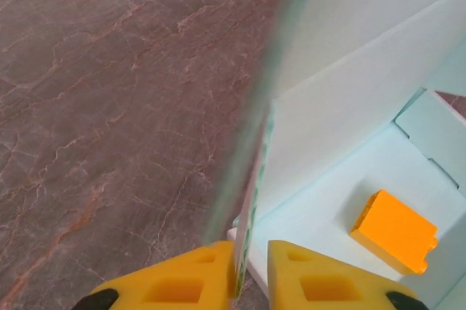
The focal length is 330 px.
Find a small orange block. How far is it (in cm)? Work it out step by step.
Position in the image: (387, 228)
Endpoints: (363, 210), (425, 254)
Span in pixels = sqrt((425 - 363)^2 + (254 - 210)^2) = 76 px
Actual span ≈ 4.2 cm
Depth = focal length * actual span / span in pixels = 330 * 4.2 / 76 = 18.2 cm
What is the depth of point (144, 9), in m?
0.265
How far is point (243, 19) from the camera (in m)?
0.271
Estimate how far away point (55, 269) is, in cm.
17.8
